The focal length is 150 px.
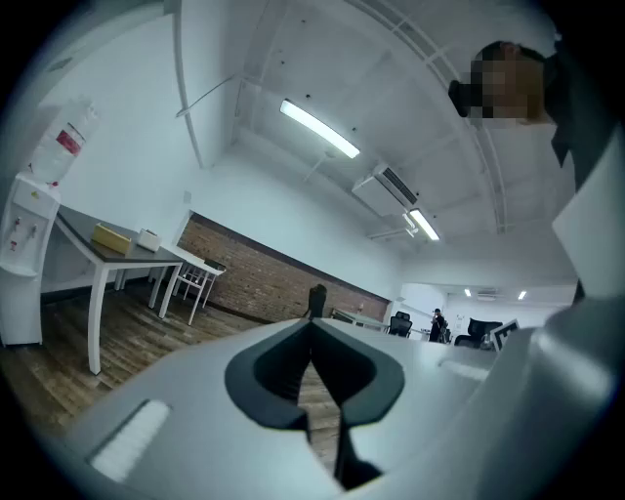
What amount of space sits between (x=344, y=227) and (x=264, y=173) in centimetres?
193.3

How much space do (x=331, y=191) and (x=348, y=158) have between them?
810mm

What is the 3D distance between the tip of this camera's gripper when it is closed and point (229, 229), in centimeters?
249.3

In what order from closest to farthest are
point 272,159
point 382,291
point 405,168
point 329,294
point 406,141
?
point 406,141, point 405,168, point 272,159, point 329,294, point 382,291

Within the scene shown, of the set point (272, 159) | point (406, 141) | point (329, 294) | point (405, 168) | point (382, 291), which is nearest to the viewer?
point (406, 141)

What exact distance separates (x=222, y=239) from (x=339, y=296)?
8.361ft

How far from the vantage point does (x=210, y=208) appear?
6.810 feet

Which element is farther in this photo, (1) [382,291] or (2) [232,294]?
(1) [382,291]

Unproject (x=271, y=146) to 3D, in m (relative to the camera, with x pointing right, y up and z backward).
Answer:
(-0.653, 1.806, -2.259)

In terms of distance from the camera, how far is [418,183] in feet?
6.981

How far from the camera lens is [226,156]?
218.9 cm

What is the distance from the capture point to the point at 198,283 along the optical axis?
197.4 centimetres

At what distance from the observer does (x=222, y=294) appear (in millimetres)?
2177

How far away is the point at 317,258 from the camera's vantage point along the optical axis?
9.237 feet

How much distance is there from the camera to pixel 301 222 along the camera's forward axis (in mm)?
2720

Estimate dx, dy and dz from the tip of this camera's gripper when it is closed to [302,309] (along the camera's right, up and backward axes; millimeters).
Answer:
(-144, -1099, -2645)

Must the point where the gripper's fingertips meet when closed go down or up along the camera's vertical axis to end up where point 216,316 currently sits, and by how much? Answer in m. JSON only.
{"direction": "down", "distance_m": 0.934}

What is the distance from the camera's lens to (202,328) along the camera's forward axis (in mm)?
1388

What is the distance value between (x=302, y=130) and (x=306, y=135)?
0.326 ft

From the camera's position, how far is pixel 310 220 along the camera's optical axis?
110.15 inches

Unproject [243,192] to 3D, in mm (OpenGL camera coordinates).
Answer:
(-1112, 967, -2309)

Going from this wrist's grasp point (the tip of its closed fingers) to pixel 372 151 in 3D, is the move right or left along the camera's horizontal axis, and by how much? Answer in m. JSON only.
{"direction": "right", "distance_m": 0.937}

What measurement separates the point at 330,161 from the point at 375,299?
336.8 centimetres

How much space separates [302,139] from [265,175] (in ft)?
2.985

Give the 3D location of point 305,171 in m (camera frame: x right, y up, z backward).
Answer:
(-0.077, 1.477, -2.600)

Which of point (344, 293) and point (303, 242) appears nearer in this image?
point (303, 242)

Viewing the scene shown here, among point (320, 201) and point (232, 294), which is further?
point (320, 201)
